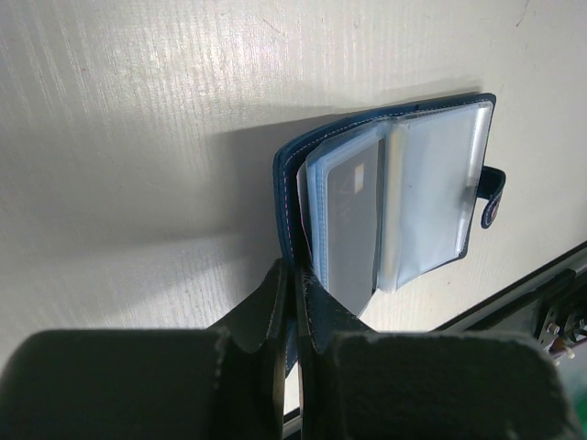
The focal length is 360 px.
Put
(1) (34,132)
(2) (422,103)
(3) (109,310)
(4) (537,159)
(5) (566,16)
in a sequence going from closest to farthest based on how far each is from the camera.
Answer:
(1) (34,132)
(3) (109,310)
(2) (422,103)
(5) (566,16)
(4) (537,159)

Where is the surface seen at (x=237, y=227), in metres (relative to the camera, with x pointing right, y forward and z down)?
(-0.024, 0.146, 0.001)

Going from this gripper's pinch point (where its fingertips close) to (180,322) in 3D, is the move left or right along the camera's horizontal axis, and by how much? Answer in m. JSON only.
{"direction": "left", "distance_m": 0.047}

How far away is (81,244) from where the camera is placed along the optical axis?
0.118m

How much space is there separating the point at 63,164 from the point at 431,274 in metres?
0.207

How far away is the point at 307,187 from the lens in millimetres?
118

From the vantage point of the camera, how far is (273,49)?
122 mm

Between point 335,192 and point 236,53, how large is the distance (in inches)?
2.21

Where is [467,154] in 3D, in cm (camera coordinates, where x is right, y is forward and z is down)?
(8.6, 18.0, -3.6)

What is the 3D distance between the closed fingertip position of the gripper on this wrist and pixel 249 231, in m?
0.023

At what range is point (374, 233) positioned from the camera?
16.6cm

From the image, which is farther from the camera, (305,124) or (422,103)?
(422,103)

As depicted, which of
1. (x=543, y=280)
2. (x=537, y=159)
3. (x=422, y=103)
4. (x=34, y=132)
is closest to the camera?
(x=34, y=132)

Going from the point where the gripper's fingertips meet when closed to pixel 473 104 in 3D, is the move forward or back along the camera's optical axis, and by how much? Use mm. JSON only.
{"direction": "forward", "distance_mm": 22}

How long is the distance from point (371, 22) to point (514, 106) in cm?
11.3

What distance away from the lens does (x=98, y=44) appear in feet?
0.321

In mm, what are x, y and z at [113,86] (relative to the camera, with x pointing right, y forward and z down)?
(-53, 104, -41)

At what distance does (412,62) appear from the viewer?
152 mm

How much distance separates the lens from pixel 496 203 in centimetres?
20.0

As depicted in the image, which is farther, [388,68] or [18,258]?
[388,68]

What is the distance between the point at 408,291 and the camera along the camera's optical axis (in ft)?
0.744

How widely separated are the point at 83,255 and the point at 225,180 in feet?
0.178

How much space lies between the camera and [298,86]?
5.20 inches

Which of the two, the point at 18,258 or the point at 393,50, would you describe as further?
the point at 393,50

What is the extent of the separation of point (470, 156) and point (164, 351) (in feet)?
0.614

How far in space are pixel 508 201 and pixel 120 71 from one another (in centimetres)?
24.1

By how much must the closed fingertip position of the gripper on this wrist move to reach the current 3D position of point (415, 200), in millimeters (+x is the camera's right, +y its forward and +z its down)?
(59, 23, -29)
